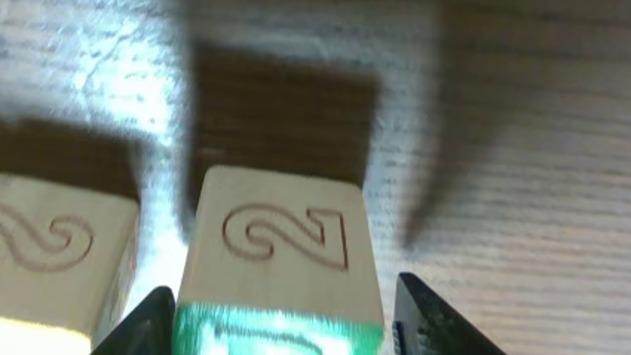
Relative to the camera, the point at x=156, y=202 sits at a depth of 10 cm.
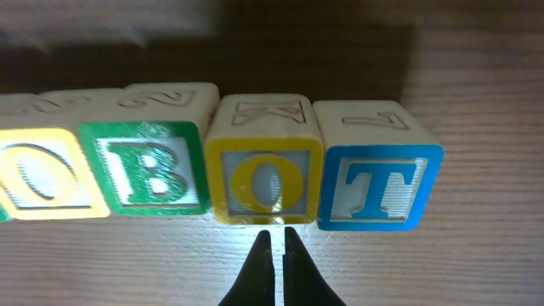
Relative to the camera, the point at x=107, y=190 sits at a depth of 8 cm.
